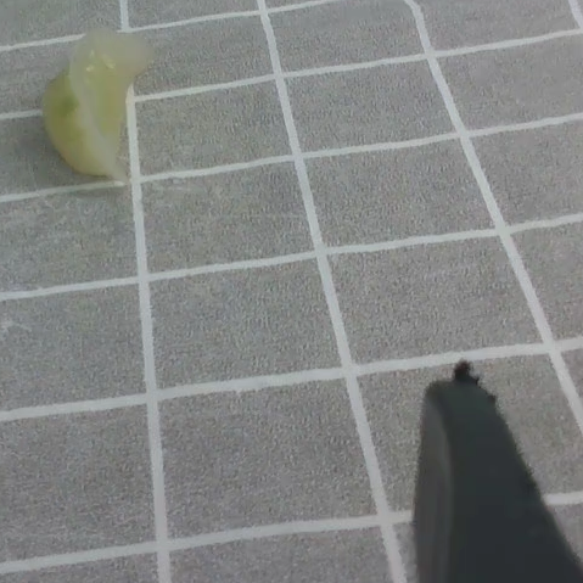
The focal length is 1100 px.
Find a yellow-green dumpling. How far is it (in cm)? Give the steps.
Location: (90, 101)
Edges: (43, 93), (127, 108)
Apparent size = √((127 - 43)² + (108 - 93)²) = 85 px
Real size ≈ 2.7 cm
Distance = focal length · real size / apparent size = 1100 · 2.7 / 85 = 34.9 cm
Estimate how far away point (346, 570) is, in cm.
23.4
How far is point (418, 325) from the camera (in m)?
0.277
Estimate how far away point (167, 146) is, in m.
0.338
